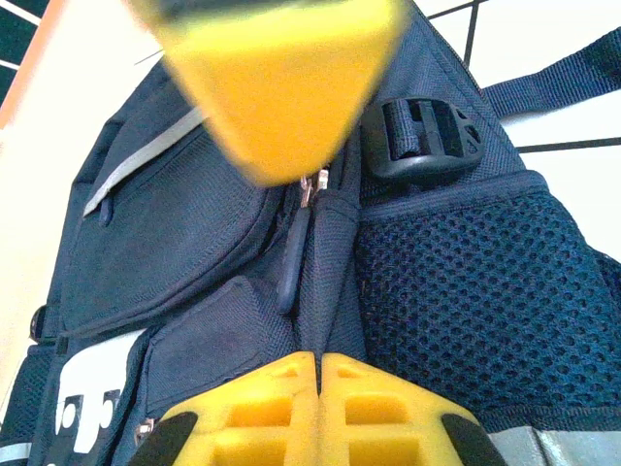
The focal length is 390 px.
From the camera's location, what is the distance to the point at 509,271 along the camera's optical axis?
102mm

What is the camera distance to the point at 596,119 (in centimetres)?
16.1

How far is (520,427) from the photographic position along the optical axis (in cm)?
8.9

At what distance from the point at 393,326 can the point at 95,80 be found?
0.620 metres

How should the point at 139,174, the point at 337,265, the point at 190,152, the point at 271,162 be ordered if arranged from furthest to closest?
the point at 139,174
the point at 190,152
the point at 337,265
the point at 271,162

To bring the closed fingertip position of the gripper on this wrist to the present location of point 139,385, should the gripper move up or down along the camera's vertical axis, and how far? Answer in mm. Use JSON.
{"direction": "down", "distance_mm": 40}

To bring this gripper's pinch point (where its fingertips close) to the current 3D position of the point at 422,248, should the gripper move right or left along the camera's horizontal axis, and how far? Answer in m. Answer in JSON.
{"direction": "right", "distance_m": 0.033}

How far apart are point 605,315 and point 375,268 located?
0.059 m

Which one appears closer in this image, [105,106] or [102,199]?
[102,199]

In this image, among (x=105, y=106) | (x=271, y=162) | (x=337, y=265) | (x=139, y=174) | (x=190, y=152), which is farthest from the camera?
(x=105, y=106)

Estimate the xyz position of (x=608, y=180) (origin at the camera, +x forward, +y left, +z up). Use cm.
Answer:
(15.1, -11.9, 2.2)

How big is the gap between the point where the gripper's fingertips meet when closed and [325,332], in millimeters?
12

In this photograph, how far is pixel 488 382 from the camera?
94 millimetres

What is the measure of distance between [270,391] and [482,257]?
0.229 ft

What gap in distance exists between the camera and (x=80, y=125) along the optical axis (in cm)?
54.8

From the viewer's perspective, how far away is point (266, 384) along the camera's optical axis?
7.4 cm

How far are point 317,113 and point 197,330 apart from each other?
0.117 m

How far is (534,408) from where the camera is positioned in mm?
89

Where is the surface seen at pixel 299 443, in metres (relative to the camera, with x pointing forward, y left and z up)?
(0.057, 0.001, -0.031)

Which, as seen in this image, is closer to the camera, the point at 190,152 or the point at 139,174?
the point at 190,152

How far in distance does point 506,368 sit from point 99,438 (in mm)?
207

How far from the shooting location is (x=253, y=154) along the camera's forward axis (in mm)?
77

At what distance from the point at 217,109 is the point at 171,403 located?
14.4 cm

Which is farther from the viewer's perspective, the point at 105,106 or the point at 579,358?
the point at 105,106

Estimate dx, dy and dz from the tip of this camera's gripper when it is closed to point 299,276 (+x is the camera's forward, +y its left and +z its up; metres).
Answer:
(0.021, 0.004, 0.022)

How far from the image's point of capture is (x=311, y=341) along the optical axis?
0.104 m

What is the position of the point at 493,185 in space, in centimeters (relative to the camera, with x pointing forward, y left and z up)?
(11.5, -5.6, 1.5)
